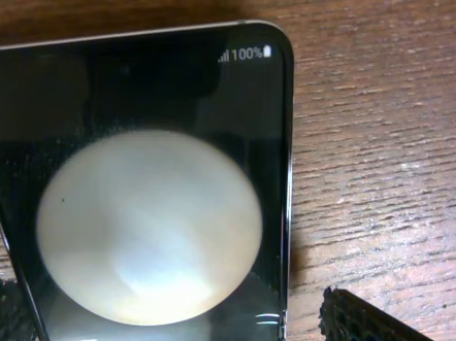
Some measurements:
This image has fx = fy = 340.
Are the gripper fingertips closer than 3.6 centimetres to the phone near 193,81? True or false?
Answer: False.
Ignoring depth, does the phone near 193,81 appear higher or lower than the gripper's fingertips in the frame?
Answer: Higher.
